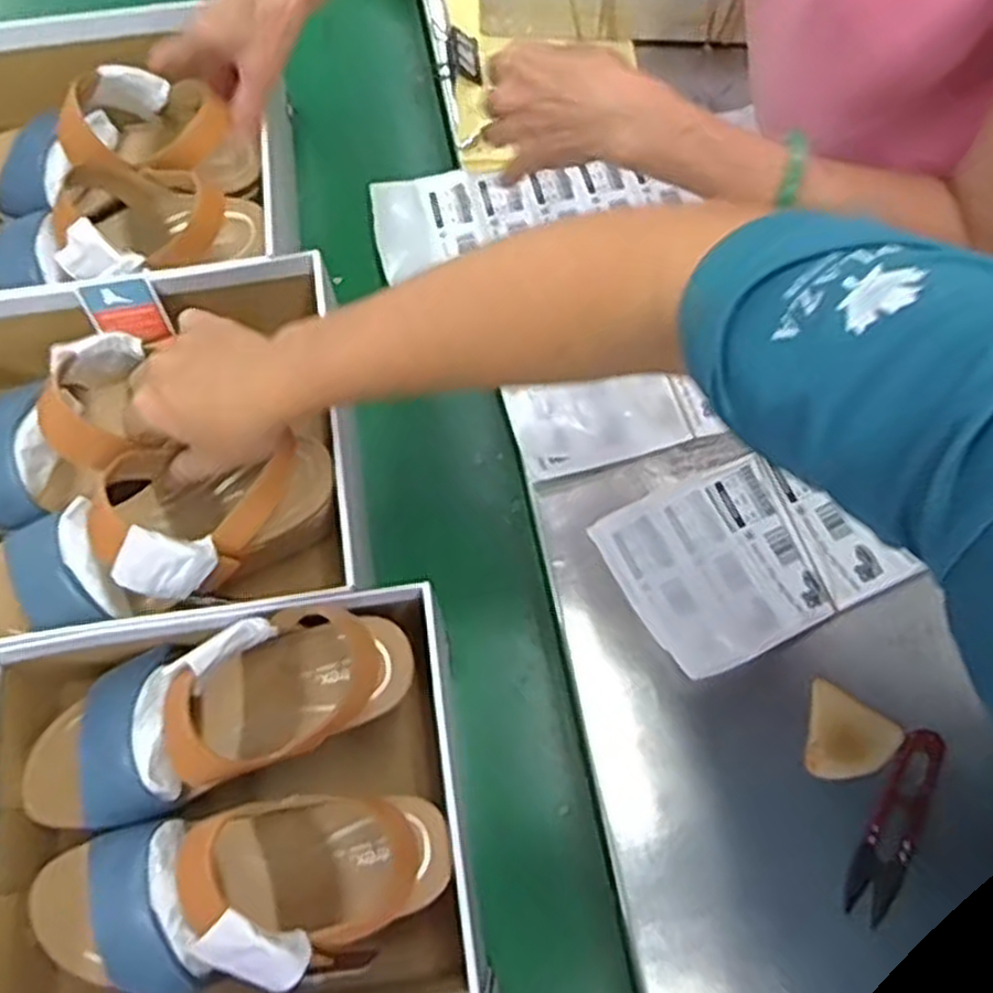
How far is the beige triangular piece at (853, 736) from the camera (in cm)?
55.1
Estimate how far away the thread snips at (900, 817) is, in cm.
53.4
